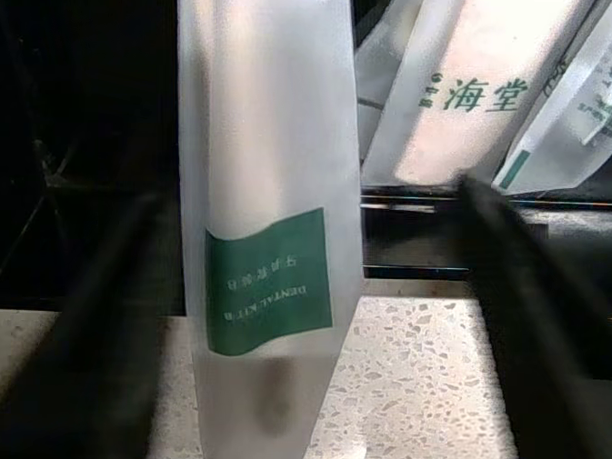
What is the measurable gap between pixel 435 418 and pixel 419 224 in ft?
0.40

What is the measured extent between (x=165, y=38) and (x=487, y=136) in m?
0.08

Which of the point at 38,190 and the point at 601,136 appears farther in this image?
the point at 38,190

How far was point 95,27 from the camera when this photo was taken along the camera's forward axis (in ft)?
0.44

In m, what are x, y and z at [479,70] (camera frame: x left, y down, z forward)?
(-0.037, -0.034, 0.128)

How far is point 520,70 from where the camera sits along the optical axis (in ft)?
0.43

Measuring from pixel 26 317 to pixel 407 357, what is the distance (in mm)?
139

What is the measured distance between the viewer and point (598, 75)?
124 millimetres

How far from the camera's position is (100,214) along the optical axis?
6.33 inches

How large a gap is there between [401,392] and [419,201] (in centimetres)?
10.8

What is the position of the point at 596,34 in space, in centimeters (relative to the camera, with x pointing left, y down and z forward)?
(-5.8, -3.9, 12.1)

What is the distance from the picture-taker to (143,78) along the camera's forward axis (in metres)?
0.14

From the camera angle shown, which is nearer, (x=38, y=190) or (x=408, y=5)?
(x=408, y=5)

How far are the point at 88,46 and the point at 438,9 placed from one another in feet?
0.26

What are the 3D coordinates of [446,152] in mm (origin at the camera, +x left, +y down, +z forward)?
(-33, -19, 144)

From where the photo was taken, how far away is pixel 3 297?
13.4 centimetres

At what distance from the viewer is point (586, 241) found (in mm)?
157

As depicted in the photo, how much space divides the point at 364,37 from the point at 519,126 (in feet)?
0.14

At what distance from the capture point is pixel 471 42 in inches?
4.84

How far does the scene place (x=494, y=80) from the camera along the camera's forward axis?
0.13 metres

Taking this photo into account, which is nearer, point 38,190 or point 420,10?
point 420,10
